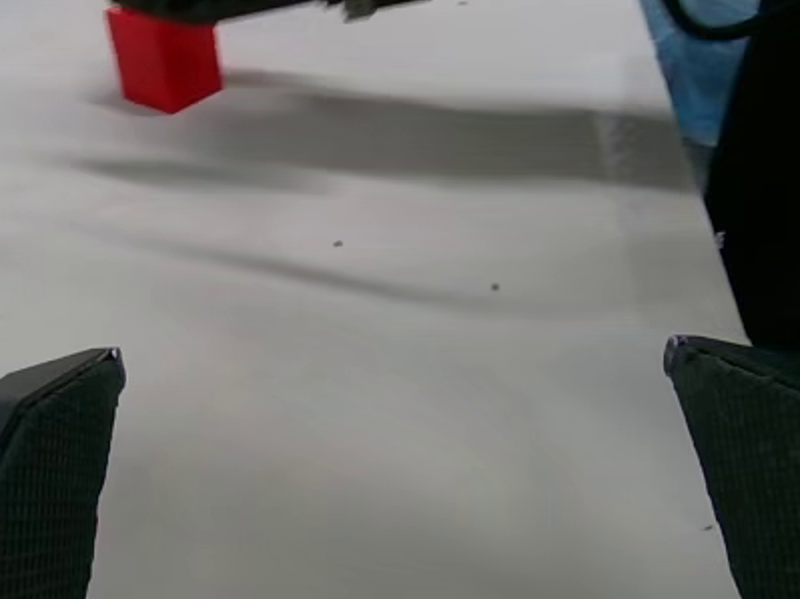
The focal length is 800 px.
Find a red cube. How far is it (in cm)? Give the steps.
Position in the image: (165, 59)
Opposite edges: (116, 64), (217, 49)
Size in pixels = sqrt((217 - 116)**2 + (64 - 49)**2) = 102 px
Actual size ~ 4.0 cm
Distance = focal length * actual size / size in pixels = 800 * 4.0 / 102 = 31.4 cm
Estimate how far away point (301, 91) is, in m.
0.322
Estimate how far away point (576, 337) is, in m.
0.192
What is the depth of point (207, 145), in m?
0.283
